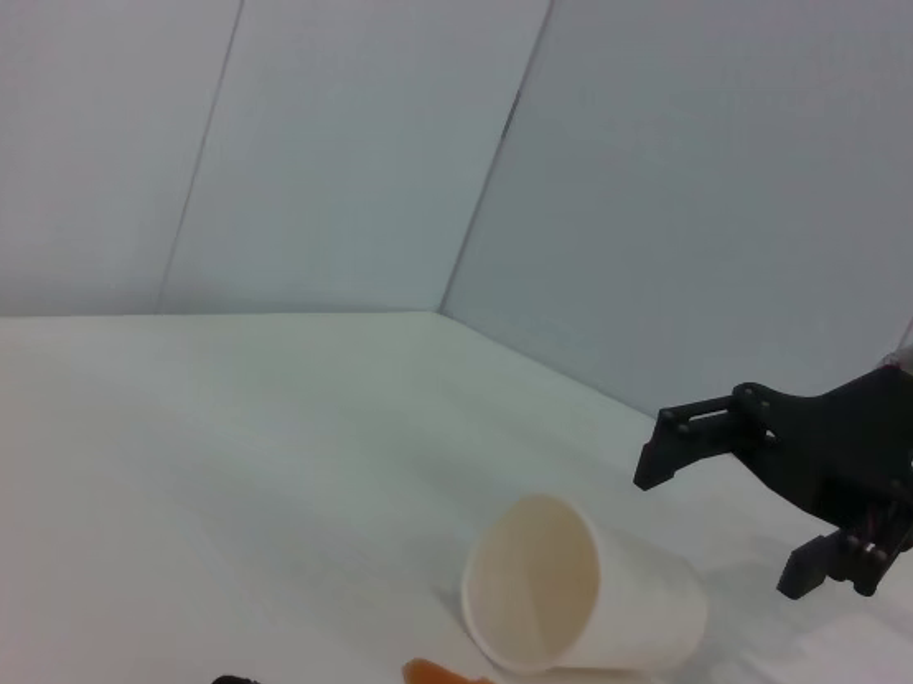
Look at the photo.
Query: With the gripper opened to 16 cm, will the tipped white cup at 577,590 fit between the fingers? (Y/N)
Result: Y
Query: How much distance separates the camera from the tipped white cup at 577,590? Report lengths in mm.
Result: It's roughly 399 mm from the lens.
